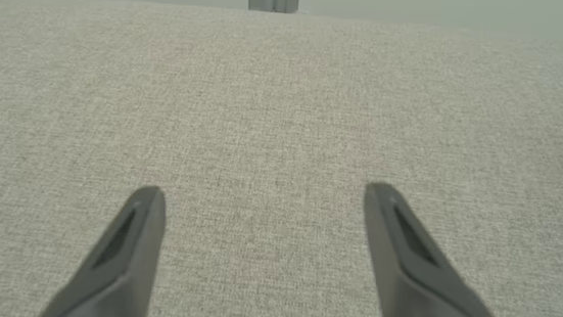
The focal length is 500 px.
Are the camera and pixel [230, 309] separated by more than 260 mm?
no
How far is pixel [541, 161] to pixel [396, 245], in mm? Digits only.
215
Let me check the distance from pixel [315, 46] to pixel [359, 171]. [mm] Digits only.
144
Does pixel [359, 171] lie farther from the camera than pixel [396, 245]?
yes
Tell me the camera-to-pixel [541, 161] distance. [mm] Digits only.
270
